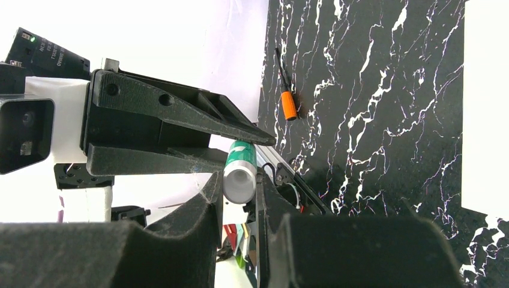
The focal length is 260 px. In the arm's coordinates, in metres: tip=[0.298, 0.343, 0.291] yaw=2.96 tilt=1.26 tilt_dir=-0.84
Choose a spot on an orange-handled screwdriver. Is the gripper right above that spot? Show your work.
Orange-handled screwdriver: pixel (287, 99)
Where the gripper would land: (505, 136)
Gap right in the image: about -0.377 m
Gap up in the image: about 0.011 m
Image right, in the arm's axes = (cos(yaw), sin(yaw)) = (cos(2.96), sin(2.96)) = (-0.984, 0.181)
Image up, in the arm's axes = (-sin(yaw), cos(yaw)) = (-0.181, -0.984)
Move = gap right * image right + gap up * image up = -0.377 * (-0.984, 0.181) + 0.011 * (-0.181, -0.984) = (0.369, -0.079) m
Target = tip + move = (0.298, 0.343) + (0.369, -0.079) = (0.667, 0.264) m
Distance to move = sqrt(0.369^2 + (-0.079)^2) = 0.377 m
Lined up (within 0.02 m)? 0.377 >= 0.02, so no
